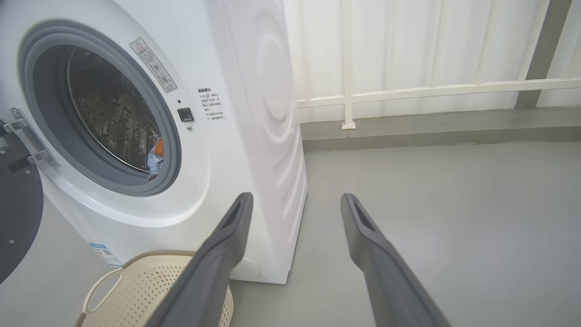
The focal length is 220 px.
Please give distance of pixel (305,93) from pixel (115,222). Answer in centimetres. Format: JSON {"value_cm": 101.2}
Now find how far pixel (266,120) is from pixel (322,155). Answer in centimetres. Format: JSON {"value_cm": 69.7}
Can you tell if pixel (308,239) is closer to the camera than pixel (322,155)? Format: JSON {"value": true}
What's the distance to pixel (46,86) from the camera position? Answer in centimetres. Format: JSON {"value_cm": 41.5}
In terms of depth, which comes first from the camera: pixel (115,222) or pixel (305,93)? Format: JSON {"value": "pixel (115,222)"}
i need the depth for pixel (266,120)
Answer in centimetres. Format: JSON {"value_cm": 42.8}
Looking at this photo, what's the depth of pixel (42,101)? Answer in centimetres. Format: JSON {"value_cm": 41.7}
